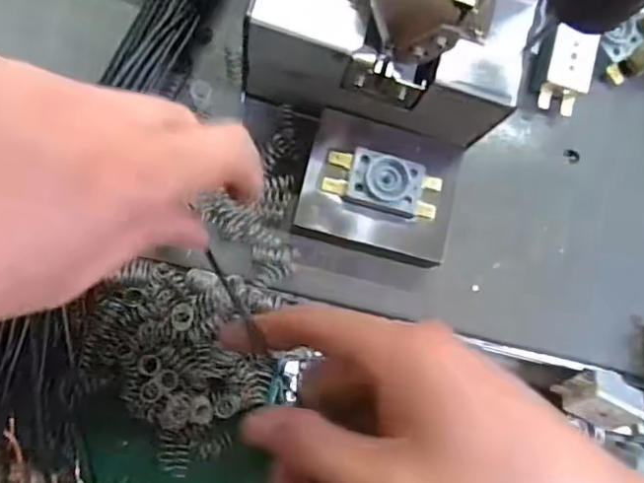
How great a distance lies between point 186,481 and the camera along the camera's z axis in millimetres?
318

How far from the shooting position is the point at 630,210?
1.135 feet

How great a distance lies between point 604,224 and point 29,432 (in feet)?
1.115

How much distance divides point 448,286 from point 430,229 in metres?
0.040

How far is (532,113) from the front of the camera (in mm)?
348

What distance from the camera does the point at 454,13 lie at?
9.35 inches

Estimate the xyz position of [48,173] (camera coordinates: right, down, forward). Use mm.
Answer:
(-72, -18, 153)

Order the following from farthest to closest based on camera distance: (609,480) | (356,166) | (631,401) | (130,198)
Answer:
(631,401) > (356,166) > (609,480) > (130,198)

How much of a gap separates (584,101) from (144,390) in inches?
12.09

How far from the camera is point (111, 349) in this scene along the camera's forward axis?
1.002 feet

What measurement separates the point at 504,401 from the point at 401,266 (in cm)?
13.3

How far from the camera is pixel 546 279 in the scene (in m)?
0.333

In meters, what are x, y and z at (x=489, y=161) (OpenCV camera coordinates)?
(0.098, -0.047, 0.335)

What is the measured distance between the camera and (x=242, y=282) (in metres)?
0.304

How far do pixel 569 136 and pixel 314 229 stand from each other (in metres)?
0.174

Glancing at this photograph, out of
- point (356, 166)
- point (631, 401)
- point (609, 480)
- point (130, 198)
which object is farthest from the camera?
point (631, 401)

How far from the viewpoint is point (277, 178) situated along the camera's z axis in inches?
12.12

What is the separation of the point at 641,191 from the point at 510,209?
0.085m

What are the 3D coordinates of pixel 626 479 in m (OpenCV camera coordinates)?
(0.101, 0.079, 0.190)

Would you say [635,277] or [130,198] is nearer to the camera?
[130,198]

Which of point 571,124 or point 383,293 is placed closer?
point 383,293

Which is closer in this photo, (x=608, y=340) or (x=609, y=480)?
(x=609, y=480)

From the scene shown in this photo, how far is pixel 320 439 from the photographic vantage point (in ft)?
0.643
